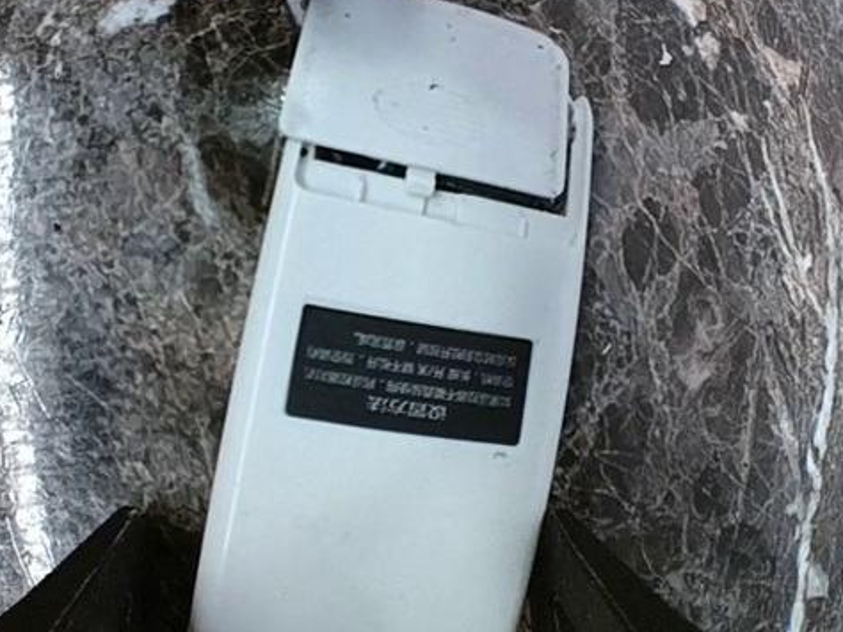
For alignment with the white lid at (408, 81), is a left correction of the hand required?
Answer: No
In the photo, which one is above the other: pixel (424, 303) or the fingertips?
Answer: Pixel (424, 303)
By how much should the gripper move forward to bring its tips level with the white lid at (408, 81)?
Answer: 39 mm
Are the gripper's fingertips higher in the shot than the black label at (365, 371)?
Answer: No
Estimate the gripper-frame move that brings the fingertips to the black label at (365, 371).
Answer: Right: 3 mm; up: 30 mm; forward: 10 mm
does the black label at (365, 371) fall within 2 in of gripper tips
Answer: Yes
